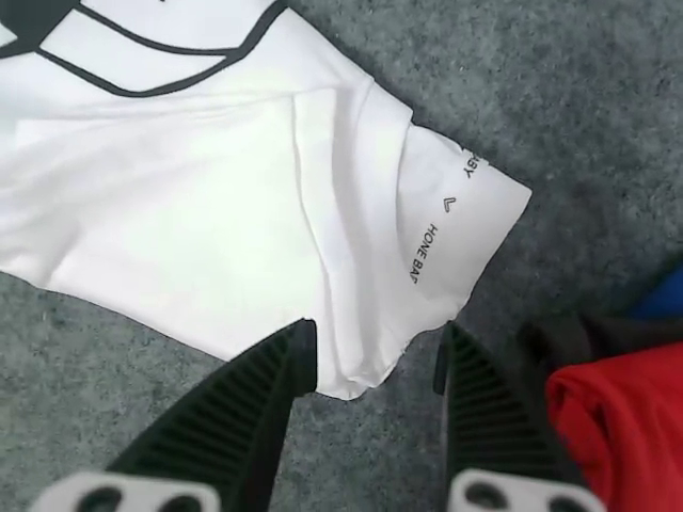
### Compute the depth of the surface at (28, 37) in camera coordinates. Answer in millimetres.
Approximately 175 mm.

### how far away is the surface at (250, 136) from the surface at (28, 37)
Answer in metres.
About 0.086 m, straight-line.

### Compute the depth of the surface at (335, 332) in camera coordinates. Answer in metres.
It's about 0.187 m away.

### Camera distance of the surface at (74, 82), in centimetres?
17.8 cm, roughly.

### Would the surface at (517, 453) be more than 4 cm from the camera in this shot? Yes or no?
Yes.

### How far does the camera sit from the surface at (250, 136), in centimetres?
It's roughly 18.3 cm from the lens.

